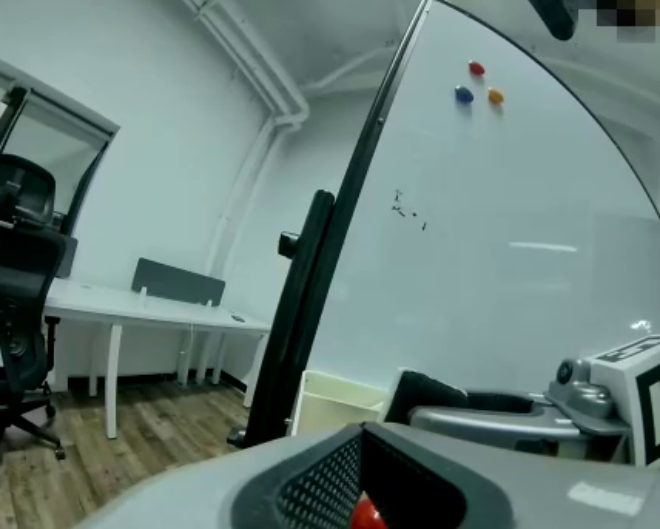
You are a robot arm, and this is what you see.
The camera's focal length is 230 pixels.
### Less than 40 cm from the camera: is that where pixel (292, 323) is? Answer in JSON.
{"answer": true}

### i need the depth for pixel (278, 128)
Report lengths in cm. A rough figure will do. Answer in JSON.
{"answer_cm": 256}

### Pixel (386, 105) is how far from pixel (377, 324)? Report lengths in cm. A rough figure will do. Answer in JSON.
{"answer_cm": 26}

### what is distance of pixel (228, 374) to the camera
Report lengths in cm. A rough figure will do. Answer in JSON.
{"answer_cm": 224}

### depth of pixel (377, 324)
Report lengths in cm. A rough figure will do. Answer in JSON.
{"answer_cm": 22}

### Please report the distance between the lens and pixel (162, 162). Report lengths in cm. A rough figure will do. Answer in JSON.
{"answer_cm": 165}

